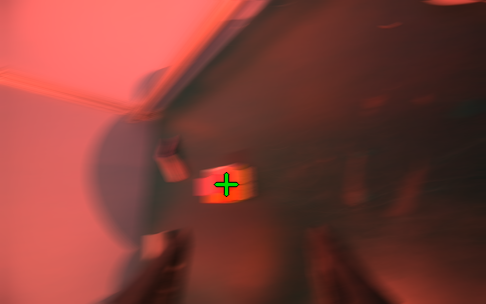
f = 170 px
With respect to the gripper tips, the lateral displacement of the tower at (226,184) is 29 mm to the left.
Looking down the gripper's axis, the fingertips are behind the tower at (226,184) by 173 mm.
